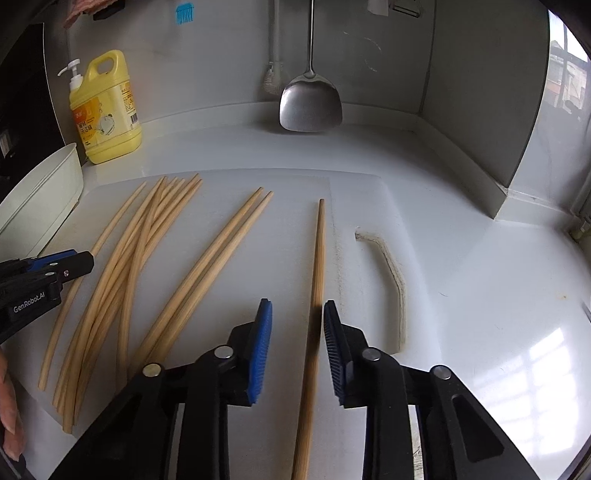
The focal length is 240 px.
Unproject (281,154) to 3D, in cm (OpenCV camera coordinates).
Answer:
(-1.8, -10.9, 29.0)

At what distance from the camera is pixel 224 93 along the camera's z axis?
364mm

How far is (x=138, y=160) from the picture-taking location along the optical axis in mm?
316

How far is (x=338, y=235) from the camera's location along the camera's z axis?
173mm

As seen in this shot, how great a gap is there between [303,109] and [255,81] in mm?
128

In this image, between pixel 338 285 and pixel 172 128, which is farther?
pixel 172 128

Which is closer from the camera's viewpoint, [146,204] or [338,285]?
[338,285]

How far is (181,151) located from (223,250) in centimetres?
25.0

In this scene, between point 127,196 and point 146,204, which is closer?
point 146,204

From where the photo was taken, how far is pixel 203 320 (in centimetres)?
12.4

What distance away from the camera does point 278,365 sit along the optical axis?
0.11 metres

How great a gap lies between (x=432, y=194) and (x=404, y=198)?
47mm

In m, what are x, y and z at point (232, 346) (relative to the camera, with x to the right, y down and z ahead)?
(-0.024, 0.039, 0.079)

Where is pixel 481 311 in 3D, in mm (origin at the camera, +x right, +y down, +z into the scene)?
(145, 52, 135)

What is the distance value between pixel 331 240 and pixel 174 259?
115 mm

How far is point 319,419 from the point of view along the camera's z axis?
8.8cm

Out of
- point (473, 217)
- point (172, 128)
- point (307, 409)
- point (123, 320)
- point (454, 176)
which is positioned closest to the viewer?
point (307, 409)

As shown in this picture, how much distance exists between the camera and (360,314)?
5.09 inches

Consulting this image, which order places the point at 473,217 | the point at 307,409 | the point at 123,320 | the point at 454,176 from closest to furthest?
the point at 307,409
the point at 123,320
the point at 473,217
the point at 454,176

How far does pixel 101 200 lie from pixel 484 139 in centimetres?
50.8

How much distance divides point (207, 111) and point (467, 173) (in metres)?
0.45

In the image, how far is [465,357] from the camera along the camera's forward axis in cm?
11.2

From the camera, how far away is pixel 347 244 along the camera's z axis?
0.17 meters
